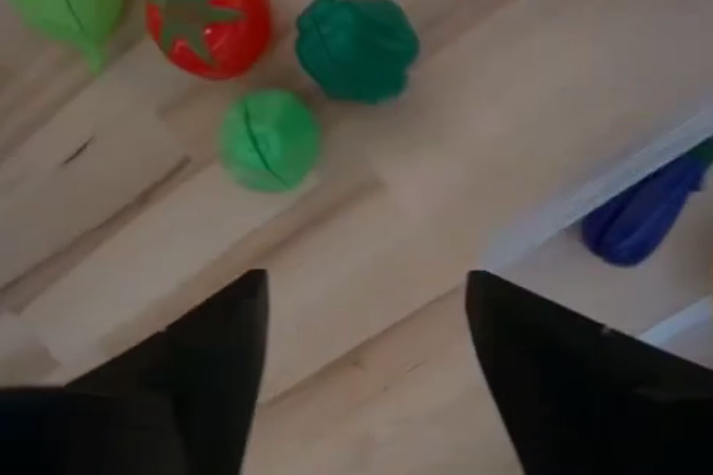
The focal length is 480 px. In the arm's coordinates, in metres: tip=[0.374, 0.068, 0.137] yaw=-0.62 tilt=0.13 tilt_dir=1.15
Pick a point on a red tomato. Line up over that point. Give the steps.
Red tomato: pixel (203, 12)
Going straight down, the gripper lands at: (353, 189)
Gap right in the picture ~ -0.061 m
Gap up in the picture ~ 0.080 m
Picture right, in the arm's axes = (cos(yaw), sin(yaw)) = (cos(-0.62), sin(-0.62)) = (0.814, -0.581)
Picture up, in the arm's axes = (-sin(yaw), cos(yaw)) = (0.581, 0.814)
Move = gap right * picture right + gap up * picture up = -0.061 * (0.814, -0.581) + 0.080 * (0.581, 0.814) = (-0.003, 0.101) m
Goal = tip + move = (0.374, 0.068) + (-0.003, 0.101) = (0.371, 0.169) m
Length of the move = sqrt((-0.003)**2 + 0.101**2) = 0.101 m
Lined up to begin with (within 0.02 m)? 0.101 >= 0.02, so no
